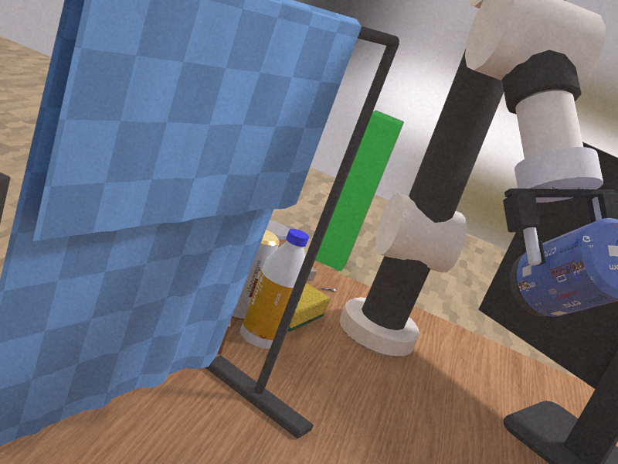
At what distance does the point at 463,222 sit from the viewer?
1112 millimetres

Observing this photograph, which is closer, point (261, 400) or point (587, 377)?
point (261, 400)

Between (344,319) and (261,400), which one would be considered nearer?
(261,400)

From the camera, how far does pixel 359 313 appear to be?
1.166 metres

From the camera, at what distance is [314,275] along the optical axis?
1.306m

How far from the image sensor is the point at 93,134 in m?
0.472

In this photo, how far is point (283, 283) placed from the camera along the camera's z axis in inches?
39.10

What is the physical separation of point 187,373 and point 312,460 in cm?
19.4

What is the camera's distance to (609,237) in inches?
26.01

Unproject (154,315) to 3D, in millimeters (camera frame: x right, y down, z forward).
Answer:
(-144, 77, 667)

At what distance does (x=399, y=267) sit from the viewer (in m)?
1.119

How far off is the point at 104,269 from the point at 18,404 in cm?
12.7

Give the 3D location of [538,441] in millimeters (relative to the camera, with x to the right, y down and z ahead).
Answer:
(333, 303, 1041)

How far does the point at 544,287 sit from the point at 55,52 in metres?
0.499

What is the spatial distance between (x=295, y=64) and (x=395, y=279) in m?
0.571

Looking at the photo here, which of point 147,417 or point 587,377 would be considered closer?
point 147,417

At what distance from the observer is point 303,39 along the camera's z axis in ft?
2.007
